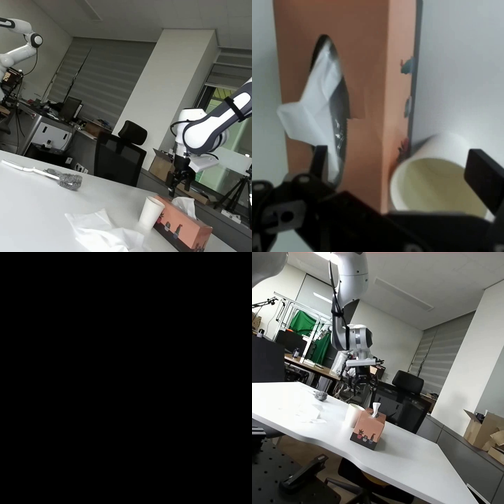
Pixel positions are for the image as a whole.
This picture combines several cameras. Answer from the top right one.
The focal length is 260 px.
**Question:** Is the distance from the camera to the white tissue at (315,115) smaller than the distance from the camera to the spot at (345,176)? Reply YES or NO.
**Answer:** YES

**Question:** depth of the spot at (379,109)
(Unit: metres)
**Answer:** about 0.227 m

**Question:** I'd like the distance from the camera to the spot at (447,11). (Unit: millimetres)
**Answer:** about 299 mm

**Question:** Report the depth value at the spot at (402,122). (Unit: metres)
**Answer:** about 0.282 m

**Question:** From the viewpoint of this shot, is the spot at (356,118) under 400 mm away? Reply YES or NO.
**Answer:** YES

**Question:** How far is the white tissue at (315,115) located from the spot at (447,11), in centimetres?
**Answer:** about 19.9 cm

